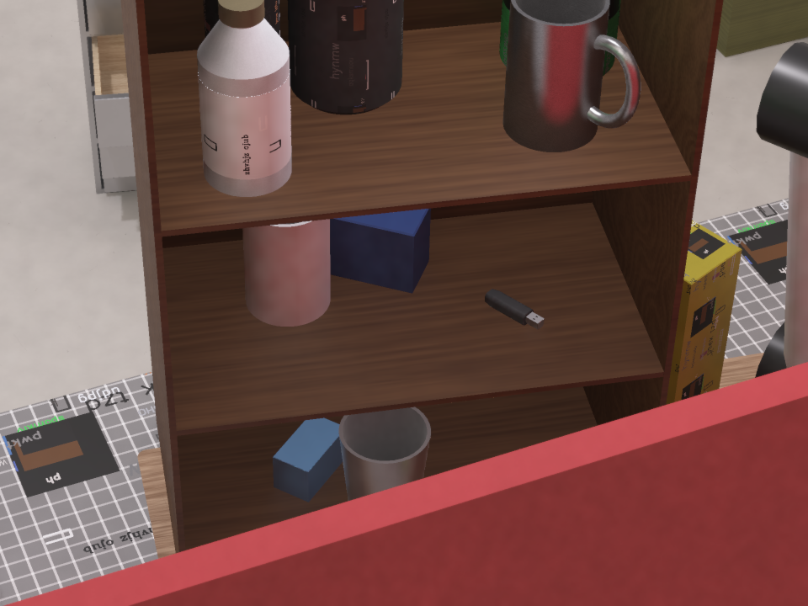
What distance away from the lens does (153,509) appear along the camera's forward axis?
1.693 meters

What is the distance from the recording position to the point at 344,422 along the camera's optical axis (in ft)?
5.269

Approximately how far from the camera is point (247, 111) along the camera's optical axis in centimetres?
135.0

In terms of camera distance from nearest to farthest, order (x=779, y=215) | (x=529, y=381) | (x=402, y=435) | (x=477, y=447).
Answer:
(x=529, y=381) → (x=402, y=435) → (x=477, y=447) → (x=779, y=215)

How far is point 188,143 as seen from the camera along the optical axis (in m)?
1.442

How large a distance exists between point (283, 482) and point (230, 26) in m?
0.495

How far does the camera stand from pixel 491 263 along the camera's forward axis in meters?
1.640

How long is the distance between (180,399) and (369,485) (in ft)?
0.572

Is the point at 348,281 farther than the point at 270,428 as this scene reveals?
No

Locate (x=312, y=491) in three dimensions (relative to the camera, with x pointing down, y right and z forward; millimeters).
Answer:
(156, -76, 1694)

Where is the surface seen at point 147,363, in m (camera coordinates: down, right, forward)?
(0.082, -0.349, 2.786)

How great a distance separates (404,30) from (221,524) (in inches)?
17.05

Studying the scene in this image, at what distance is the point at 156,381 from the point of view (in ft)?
5.382

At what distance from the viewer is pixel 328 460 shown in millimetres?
1702

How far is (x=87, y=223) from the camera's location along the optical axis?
118.55 inches

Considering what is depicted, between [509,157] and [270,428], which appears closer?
[509,157]

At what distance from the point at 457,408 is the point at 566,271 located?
0.206 meters

